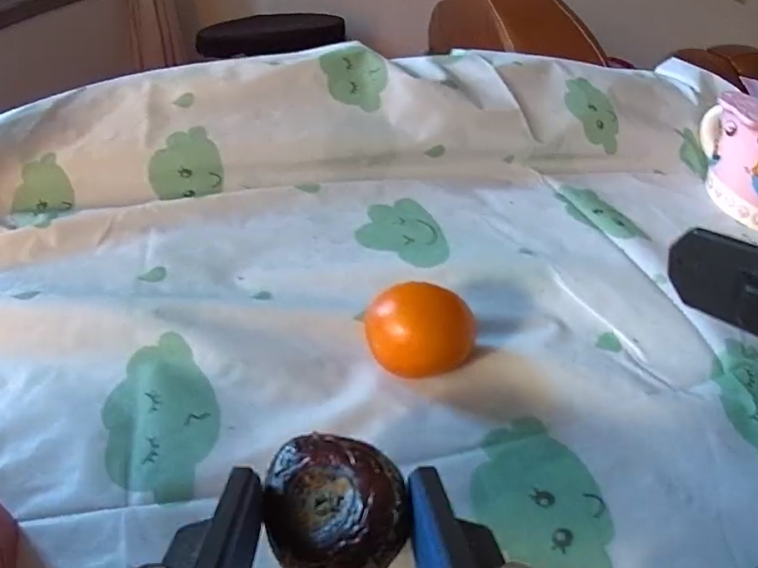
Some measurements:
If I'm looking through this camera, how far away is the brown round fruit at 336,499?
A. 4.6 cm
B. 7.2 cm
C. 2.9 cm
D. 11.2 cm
D

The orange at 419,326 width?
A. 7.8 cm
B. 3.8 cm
B

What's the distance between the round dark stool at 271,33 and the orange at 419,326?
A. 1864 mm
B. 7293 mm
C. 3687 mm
A

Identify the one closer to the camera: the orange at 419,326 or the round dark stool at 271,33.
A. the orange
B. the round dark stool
A

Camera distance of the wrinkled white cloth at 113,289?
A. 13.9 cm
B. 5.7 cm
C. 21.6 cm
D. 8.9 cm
C

